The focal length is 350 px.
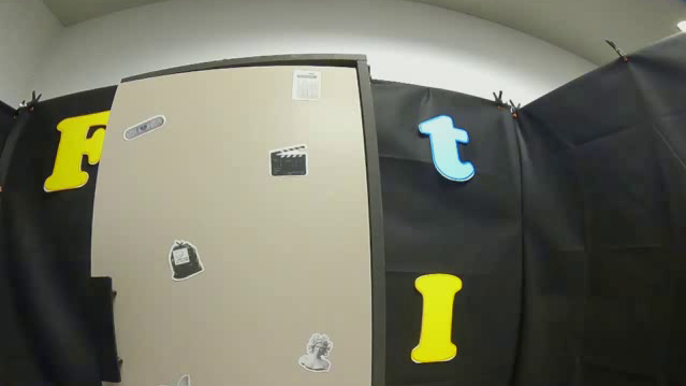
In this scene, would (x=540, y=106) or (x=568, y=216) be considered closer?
(x=568, y=216)

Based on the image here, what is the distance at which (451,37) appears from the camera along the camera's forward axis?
1.602 metres

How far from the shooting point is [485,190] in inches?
47.47

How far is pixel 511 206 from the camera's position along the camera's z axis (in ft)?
3.956

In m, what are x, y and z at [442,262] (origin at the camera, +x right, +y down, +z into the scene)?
(0.338, 0.251, 1.097)

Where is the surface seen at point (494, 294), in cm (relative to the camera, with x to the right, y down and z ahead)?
(54.8, 37.3, 109.1)

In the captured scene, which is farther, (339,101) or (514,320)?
(514,320)

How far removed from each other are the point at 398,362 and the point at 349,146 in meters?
0.866

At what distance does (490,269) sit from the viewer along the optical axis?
1.117 m

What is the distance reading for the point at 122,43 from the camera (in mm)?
1046

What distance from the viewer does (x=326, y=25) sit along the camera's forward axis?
1.444 m

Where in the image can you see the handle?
(106, 328)

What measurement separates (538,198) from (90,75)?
170.2cm

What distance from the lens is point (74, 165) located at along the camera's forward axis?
2.501ft

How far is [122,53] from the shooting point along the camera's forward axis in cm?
103.2

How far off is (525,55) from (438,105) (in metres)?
0.976

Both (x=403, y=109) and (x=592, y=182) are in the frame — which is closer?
(x=592, y=182)

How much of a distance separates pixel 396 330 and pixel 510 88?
4.516ft
